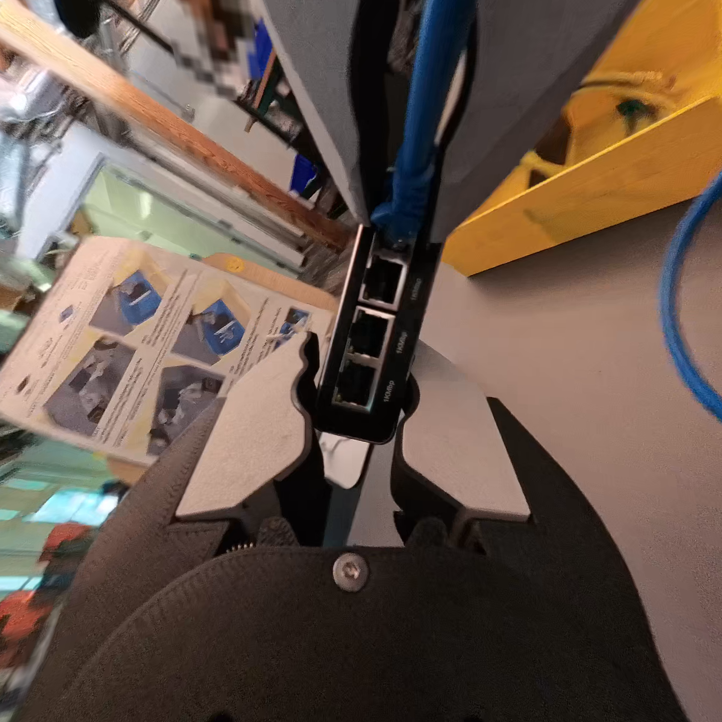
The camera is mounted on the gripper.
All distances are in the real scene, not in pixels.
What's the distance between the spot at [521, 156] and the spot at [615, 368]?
292 millimetres
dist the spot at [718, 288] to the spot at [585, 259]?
114 millimetres
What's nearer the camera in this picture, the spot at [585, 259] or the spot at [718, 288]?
The spot at [718, 288]
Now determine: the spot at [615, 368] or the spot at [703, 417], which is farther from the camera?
The spot at [615, 368]
